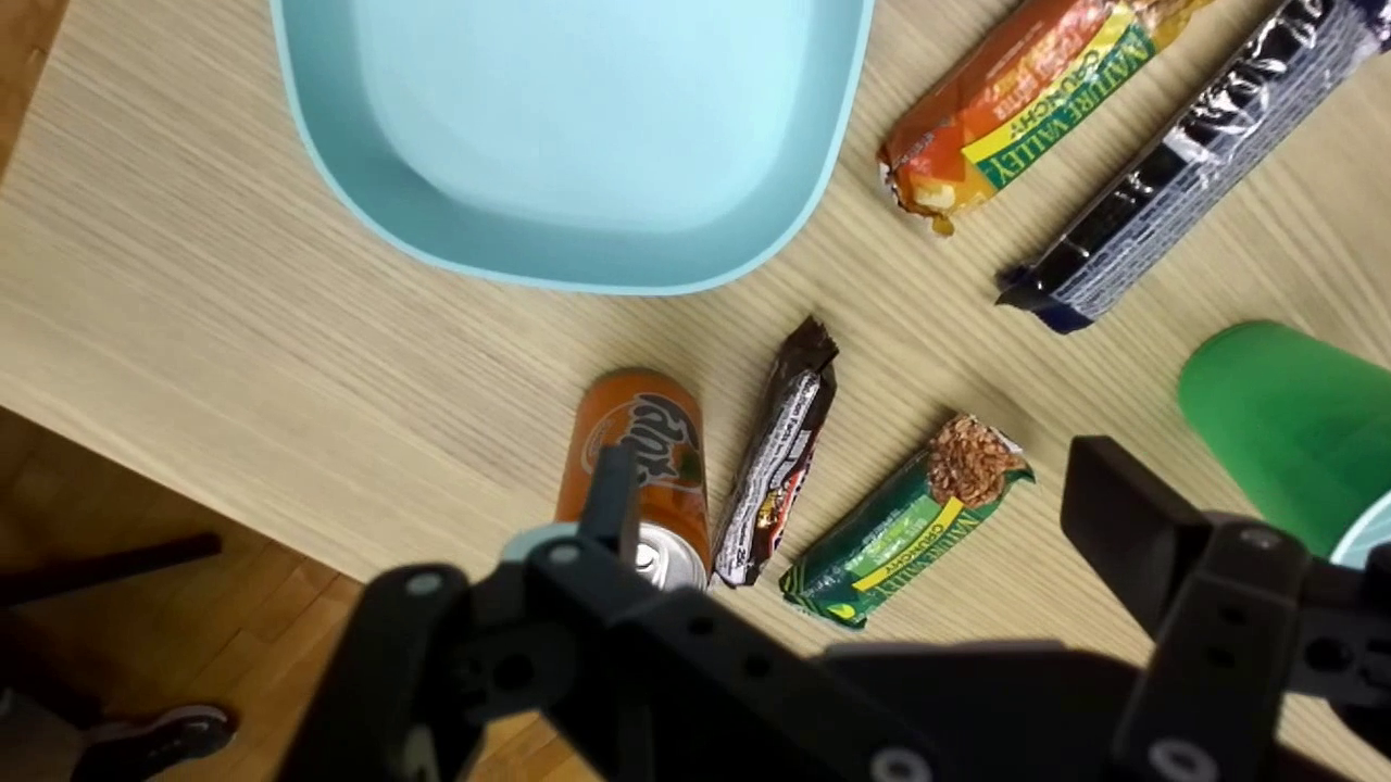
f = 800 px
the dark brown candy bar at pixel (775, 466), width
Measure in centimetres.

2.9 cm.

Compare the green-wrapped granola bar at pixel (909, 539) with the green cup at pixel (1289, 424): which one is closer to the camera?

The green cup.

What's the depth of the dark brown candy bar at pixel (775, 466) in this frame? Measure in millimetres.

342 mm.

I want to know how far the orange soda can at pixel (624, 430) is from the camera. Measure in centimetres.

30.7 cm.

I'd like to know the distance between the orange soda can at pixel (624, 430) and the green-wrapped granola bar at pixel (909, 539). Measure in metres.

0.145 m.

